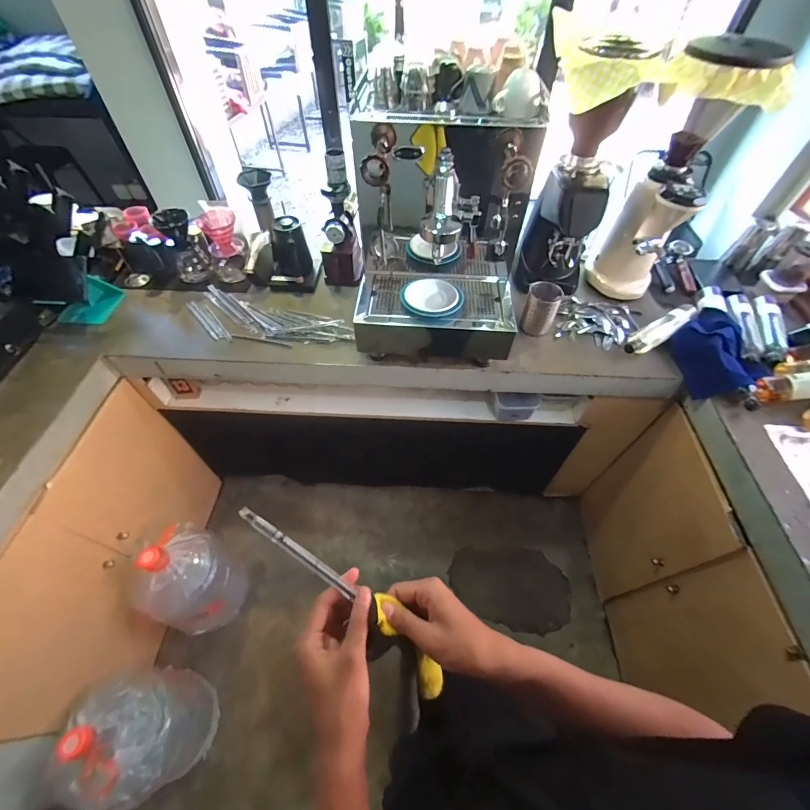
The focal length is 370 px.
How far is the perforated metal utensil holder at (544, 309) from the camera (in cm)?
108.1
